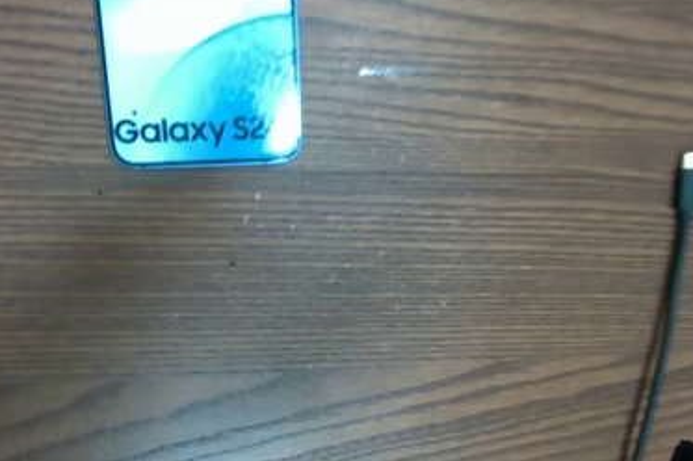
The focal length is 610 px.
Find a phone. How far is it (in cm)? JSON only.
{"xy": [199, 30], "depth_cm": 22.9}
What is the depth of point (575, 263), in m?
0.290
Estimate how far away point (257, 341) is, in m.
0.268
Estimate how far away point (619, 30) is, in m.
0.269
